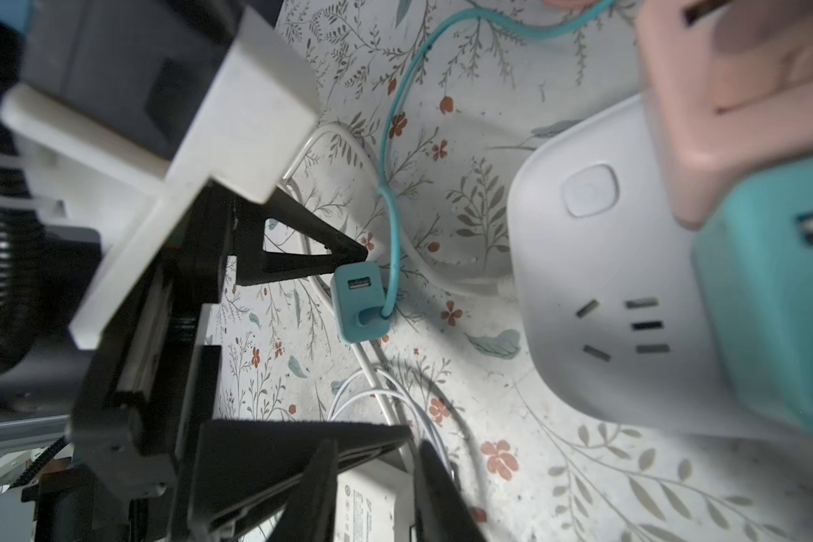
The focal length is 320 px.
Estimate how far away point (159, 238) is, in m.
0.077
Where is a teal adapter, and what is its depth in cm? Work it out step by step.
Pixel: (359, 293)
Opposite edges: (333, 306), (385, 298)
Size in the image = √((385 − 333)² + (306 − 298)²) = 53 px
Actual size ≈ 2.8 cm
Distance from the camera = focal length × actual size ÷ size in the image = 320 × 2.8 ÷ 53 = 16.9 cm
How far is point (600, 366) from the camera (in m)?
0.102
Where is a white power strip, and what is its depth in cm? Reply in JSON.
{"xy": [374, 494], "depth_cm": 16.0}
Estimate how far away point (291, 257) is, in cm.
19.2
